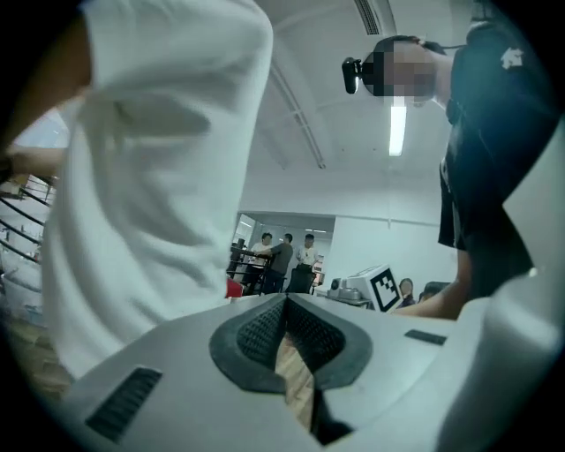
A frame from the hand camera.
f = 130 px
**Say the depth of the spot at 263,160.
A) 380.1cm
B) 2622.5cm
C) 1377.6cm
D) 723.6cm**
A) 380.1cm

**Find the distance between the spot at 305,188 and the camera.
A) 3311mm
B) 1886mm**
A) 3311mm

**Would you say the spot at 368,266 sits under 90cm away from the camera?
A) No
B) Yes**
A) No

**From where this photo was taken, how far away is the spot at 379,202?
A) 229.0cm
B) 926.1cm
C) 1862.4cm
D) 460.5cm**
A) 229.0cm

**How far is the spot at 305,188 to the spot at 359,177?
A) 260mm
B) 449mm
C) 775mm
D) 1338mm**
D) 1338mm

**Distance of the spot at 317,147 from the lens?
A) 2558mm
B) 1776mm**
A) 2558mm

